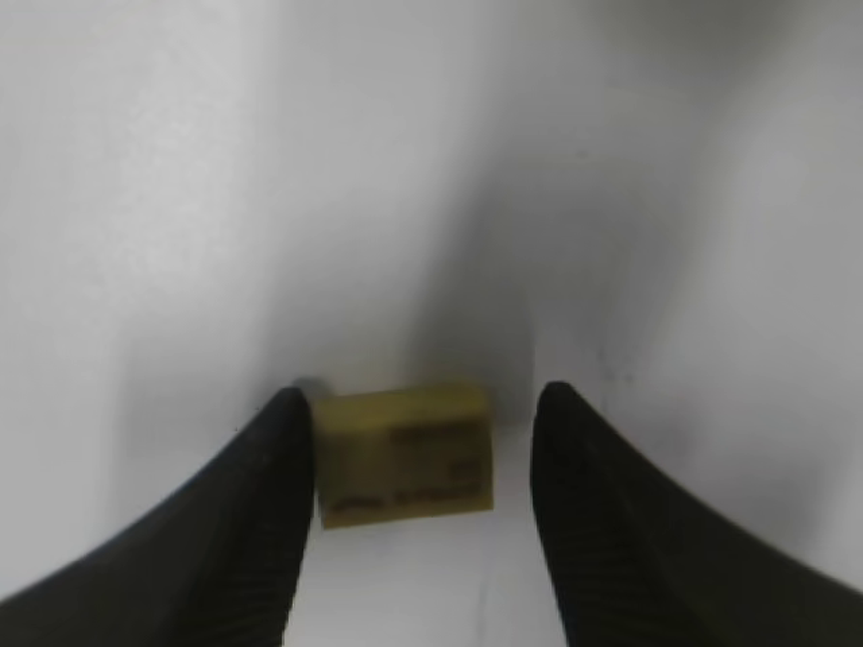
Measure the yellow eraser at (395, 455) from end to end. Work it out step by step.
True size ≈ 2.9 cm
Opposite edges: (316, 464), (489, 445)
Apparent size = √((489 − 316)² + (464 − 445)²) = 174 px
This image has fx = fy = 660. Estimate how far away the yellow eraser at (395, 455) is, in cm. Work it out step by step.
Distance = focal length × true size / apparent size = 660 × 2.9 / 174 = 11.0 cm
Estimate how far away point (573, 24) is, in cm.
10.6
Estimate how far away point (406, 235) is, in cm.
11.4
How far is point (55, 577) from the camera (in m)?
0.067
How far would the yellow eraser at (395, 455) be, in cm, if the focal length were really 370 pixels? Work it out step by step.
Distance = focal length × true size / apparent size = 370 × 2.9 / 174 = 6.2 cm
